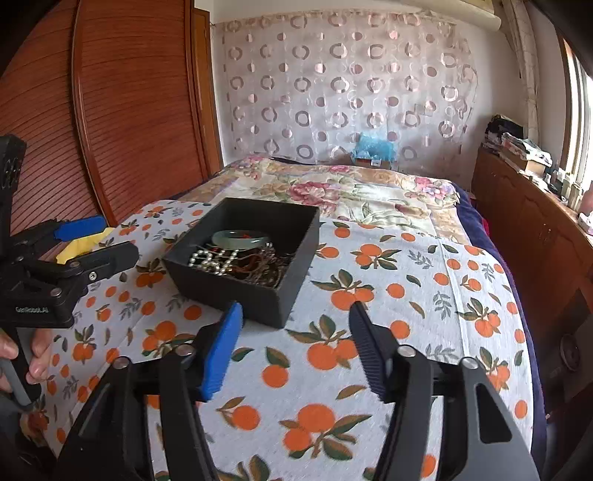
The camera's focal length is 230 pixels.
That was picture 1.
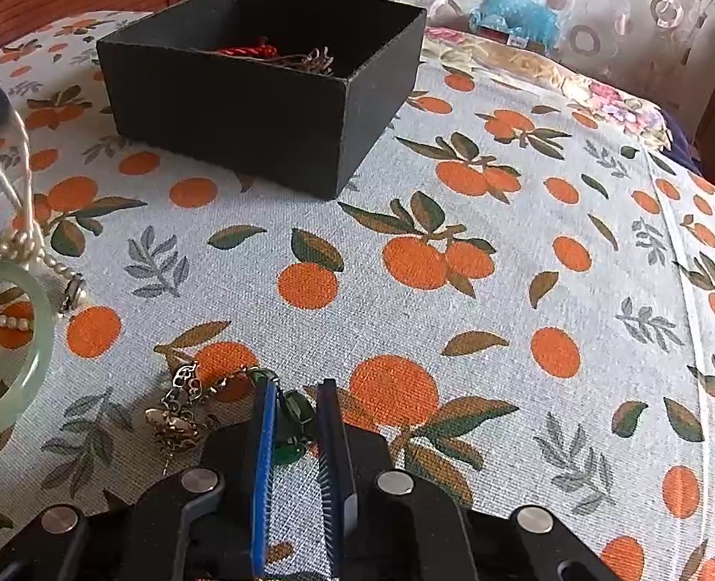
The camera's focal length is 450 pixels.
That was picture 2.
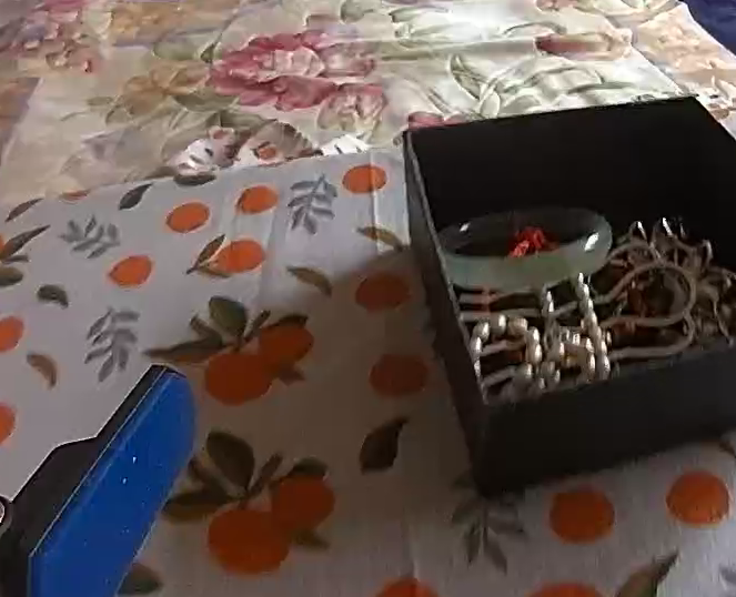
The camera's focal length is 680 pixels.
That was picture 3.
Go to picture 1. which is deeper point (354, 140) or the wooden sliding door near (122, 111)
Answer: point (354, 140)
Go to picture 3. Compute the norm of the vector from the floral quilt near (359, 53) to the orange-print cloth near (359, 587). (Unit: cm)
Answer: 96 centimetres
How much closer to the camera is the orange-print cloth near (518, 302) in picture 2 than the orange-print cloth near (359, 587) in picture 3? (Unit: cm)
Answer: 3 centimetres
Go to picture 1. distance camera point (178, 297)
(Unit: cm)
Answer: 23 centimetres
